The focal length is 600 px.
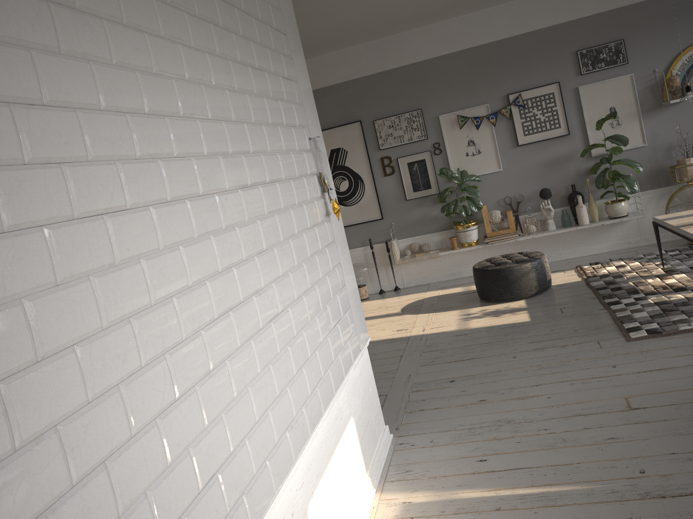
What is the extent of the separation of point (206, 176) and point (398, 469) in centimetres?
198

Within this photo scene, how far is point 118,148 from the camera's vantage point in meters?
1.43

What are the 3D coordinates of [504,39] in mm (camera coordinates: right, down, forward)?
(1793, -2497, 6682)

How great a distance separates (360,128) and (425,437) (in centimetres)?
459

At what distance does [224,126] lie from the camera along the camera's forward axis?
2046mm

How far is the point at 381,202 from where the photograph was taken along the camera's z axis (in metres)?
7.35

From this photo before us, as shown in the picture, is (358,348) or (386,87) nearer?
(358,348)

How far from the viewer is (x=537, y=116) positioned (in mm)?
6744

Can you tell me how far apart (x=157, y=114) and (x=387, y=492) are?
83.9 inches

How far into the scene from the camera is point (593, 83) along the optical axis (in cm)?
654

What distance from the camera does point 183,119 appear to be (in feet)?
5.80

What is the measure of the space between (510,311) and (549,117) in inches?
102

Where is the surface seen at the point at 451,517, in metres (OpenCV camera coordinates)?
(0.45, 1.10, 2.64)

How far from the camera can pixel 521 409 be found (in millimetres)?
3480

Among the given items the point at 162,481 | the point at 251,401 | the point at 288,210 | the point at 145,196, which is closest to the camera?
the point at 162,481

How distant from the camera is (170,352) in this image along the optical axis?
150cm

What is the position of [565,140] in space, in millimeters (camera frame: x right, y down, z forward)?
(2484, -1345, 6749)

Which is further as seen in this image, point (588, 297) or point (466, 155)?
point (466, 155)

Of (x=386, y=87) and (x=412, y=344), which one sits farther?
(x=386, y=87)

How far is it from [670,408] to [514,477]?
0.95 metres

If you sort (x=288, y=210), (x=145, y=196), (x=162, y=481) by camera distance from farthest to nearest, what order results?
(x=288, y=210) > (x=145, y=196) > (x=162, y=481)

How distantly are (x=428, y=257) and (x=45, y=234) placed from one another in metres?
6.08

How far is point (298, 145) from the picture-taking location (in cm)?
280
